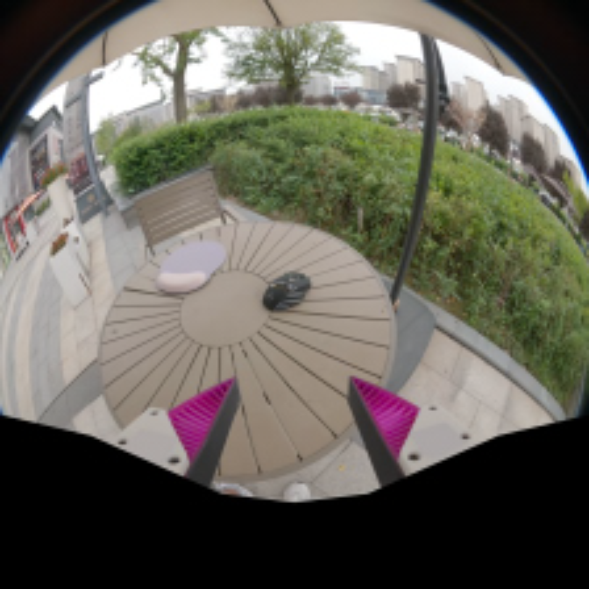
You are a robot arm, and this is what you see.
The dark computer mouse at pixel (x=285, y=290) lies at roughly 532 millimetres from the camera.
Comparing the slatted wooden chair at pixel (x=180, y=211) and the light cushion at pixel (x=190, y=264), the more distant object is the slatted wooden chair.
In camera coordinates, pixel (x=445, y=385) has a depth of 1098 millimetres.
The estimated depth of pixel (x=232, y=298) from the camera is 575 millimetres.
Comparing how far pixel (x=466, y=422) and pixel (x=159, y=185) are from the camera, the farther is pixel (x=159, y=185).
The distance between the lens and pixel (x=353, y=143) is 1904 millimetres.
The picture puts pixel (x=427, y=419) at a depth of 86 millimetres.
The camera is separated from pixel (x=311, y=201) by 2087 millimetres.
